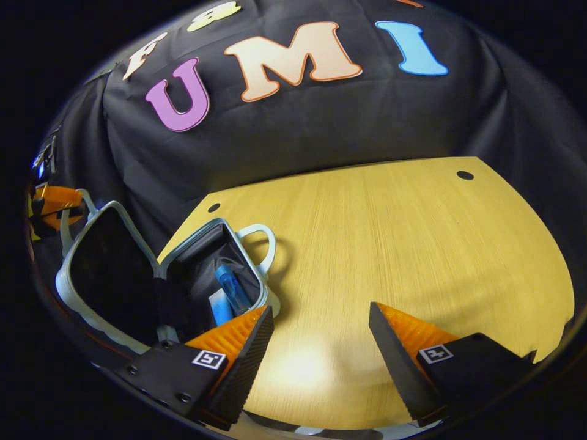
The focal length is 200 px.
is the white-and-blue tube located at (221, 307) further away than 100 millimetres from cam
Yes

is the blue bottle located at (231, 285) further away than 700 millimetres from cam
No

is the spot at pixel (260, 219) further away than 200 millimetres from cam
Yes

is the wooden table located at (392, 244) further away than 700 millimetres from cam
No

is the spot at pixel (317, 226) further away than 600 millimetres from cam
No

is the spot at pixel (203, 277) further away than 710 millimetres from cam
No

